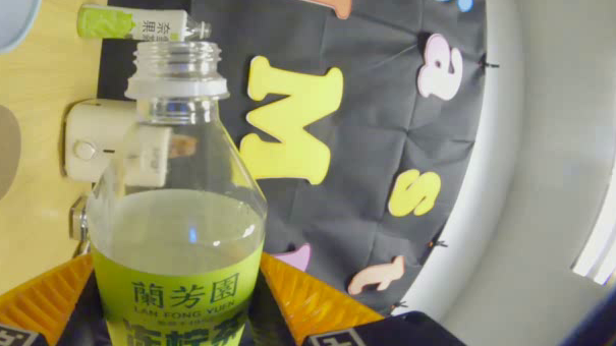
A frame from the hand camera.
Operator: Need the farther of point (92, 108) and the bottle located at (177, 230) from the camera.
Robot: point (92, 108)
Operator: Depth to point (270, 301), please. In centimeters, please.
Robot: about 11.1 centimeters
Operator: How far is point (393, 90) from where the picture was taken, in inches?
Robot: about 39.3 inches
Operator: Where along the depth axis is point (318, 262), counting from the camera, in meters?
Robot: about 1.114 meters
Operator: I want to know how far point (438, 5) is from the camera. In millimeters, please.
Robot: about 973 millimeters
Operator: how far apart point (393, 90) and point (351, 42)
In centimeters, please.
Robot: about 23.4 centimeters
